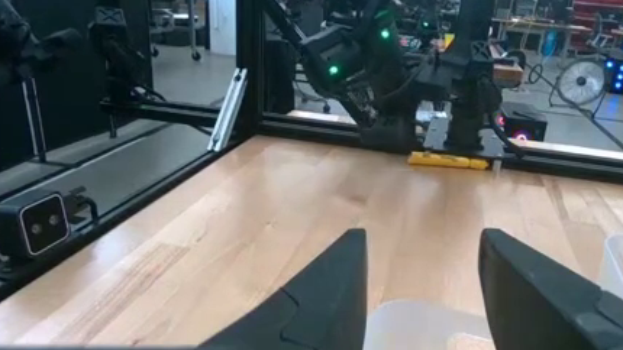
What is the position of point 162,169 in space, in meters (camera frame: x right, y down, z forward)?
(-0.210, -0.007, 0.697)

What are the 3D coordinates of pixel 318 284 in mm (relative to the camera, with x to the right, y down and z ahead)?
(1, 17, 75)

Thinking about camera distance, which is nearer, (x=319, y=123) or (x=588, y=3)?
(x=319, y=123)

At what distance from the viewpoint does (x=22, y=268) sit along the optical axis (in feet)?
1.411

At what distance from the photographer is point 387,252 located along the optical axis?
1.558ft

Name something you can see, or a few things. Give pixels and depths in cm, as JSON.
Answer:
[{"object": "yellow marker", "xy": [448, 161], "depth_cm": 70.0}]

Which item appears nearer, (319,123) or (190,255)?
(190,255)

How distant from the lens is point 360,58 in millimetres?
590

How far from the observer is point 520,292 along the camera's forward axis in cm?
7.6

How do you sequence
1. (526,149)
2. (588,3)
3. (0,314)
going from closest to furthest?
1. (0,314)
2. (526,149)
3. (588,3)

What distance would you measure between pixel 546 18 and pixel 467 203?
12.944ft

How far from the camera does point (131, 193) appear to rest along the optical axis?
0.611 m

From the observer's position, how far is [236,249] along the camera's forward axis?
473 millimetres

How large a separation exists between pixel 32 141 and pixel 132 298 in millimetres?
2220

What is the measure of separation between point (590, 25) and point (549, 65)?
49.5cm

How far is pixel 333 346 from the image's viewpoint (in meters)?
0.072

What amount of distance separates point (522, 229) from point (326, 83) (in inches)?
11.77

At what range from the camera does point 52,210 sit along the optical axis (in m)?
0.457
